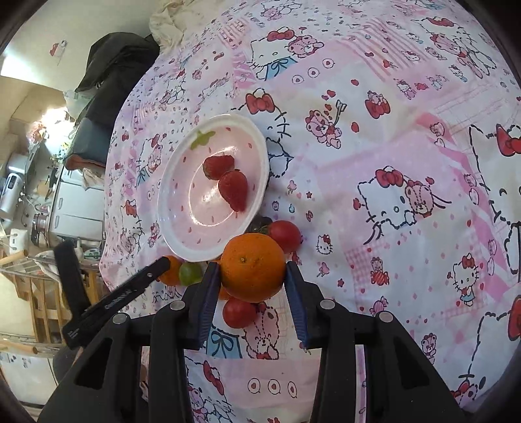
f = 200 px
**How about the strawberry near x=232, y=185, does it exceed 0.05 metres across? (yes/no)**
No

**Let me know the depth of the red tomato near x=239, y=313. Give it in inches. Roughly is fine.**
7 inches or so.

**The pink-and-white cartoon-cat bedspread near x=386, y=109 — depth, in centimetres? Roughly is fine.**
Roughly 14 centimetres from the viewpoint.

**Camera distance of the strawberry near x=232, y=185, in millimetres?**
Approximately 216 millimetres.

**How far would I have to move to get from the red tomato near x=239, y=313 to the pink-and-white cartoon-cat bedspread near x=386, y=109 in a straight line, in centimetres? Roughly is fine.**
Around 24 centimetres, point to point.

